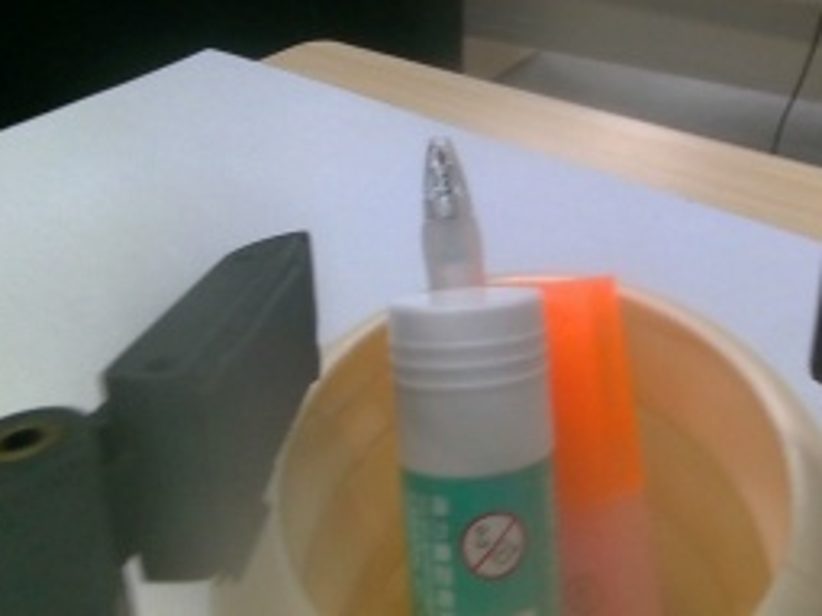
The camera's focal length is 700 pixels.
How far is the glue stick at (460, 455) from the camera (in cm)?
10.7
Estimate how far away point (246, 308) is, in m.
0.077
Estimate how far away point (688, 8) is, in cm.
144.9
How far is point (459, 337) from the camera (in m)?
0.103
